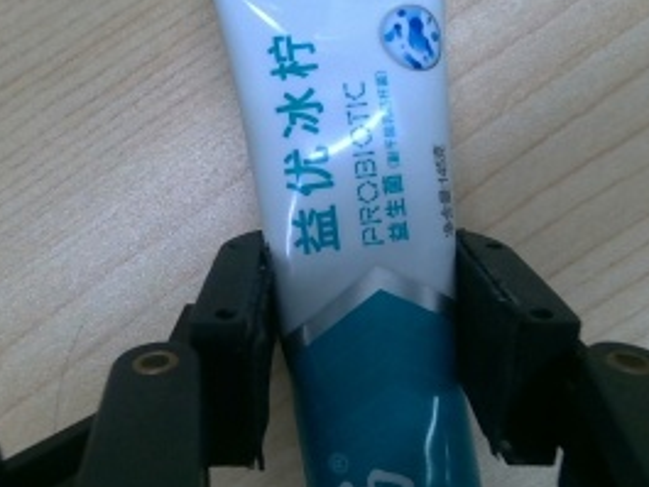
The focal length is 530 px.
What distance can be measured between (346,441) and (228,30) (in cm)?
6.6

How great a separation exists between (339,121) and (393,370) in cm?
3.9

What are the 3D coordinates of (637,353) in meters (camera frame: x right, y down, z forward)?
(0.041, 0.014, 0.070)

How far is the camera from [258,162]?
0.084 m

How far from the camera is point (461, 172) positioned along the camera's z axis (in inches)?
4.30

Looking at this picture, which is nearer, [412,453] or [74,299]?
[412,453]

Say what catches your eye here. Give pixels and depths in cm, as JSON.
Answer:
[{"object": "tube", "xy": [344, 160], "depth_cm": 8.1}]

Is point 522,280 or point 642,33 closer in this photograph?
point 522,280

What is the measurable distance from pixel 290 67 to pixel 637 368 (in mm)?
63

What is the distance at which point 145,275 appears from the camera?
0.111m

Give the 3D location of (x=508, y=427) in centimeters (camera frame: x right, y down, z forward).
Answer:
(2.5, 2.5, 7.4)

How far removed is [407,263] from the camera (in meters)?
0.082

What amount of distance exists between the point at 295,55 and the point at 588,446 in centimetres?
6.7

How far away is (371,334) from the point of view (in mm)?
81

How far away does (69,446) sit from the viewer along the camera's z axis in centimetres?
6.4

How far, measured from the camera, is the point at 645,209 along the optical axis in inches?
4.31

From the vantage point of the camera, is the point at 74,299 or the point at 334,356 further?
the point at 74,299

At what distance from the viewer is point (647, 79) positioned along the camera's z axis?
10.7cm
